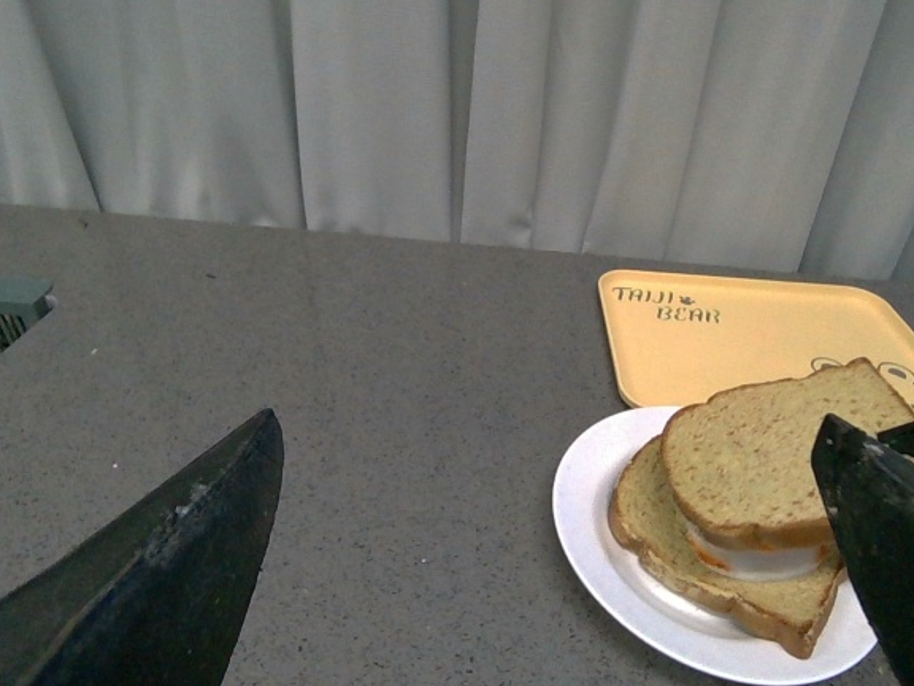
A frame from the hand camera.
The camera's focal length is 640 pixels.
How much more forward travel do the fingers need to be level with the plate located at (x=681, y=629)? 0.130 meters
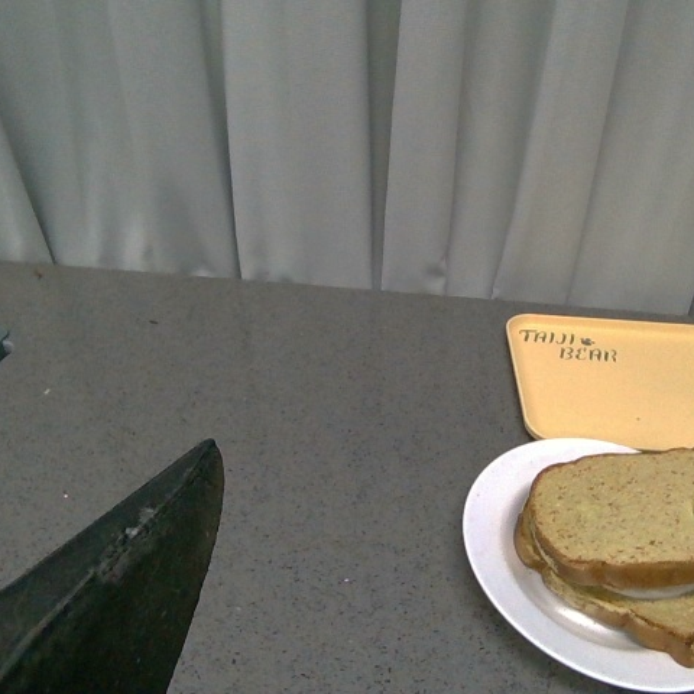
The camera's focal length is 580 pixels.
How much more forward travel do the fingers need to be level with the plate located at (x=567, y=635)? 0.134 meters
